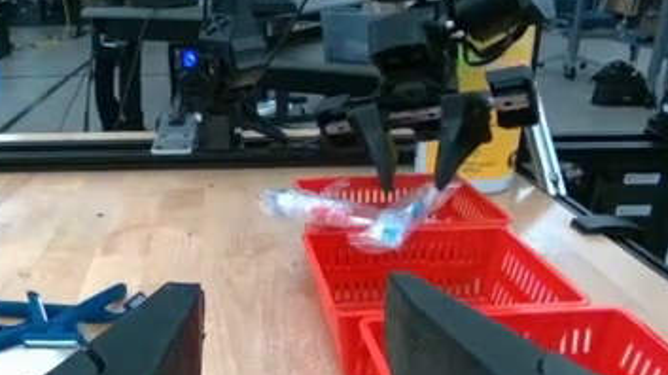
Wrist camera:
The range from the camera to pixel (615, 78) is 407 centimetres.
Relative to the camera, pixel (105, 6) sits at a depth of 122 centimetres.
The vector from pixel (332, 341) to pixel (477, 232) has a length of 14 centimetres.
The camera depth at pixel (332, 341) is 42 centimetres.
Measured from the camera, the farther of pixel (477, 232) and pixel (326, 84) is pixel (326, 84).
Relative to the camera, pixel (646, 328) sits at a depth of 35 centimetres.
Pixel (631, 116) is at a depth of 373 centimetres.
